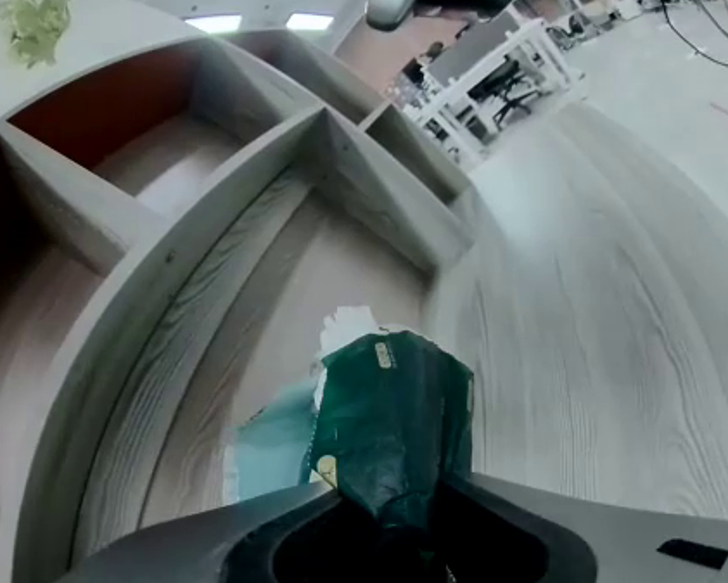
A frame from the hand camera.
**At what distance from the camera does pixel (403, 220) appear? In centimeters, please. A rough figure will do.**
47 cm

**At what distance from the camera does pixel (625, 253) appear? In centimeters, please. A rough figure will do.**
20 cm

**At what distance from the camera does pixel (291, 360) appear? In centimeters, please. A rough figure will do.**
30 cm

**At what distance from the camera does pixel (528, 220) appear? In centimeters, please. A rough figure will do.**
37 cm

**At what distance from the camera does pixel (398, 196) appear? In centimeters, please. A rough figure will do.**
44 cm

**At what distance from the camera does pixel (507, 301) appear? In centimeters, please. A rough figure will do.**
31 cm

